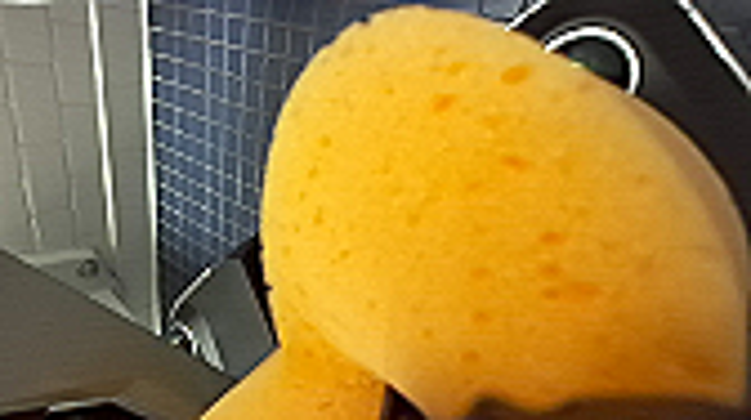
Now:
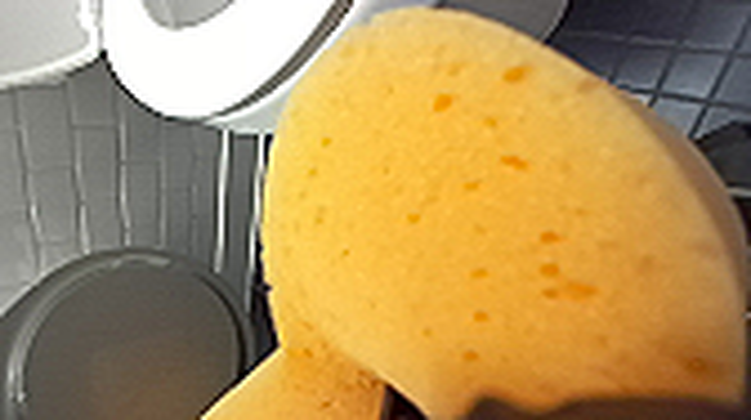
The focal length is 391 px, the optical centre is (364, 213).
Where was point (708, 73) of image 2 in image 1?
out of view
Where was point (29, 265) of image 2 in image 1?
out of view
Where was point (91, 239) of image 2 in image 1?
out of view
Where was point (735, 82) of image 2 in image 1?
out of view
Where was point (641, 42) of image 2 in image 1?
out of view
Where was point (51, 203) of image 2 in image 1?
out of view
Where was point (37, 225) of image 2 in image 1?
out of view
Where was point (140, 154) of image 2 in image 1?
out of view
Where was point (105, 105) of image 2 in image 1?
out of view
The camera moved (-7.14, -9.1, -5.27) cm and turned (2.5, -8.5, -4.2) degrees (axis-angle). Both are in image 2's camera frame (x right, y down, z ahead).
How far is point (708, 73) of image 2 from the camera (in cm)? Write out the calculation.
In image 1: out of view, so can't triangulate
Estimated depth ≈ 43.1 cm
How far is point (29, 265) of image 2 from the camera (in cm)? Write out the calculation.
In image 1: out of view, so can't triangulate
Estimated depth ≈ 77.1 cm
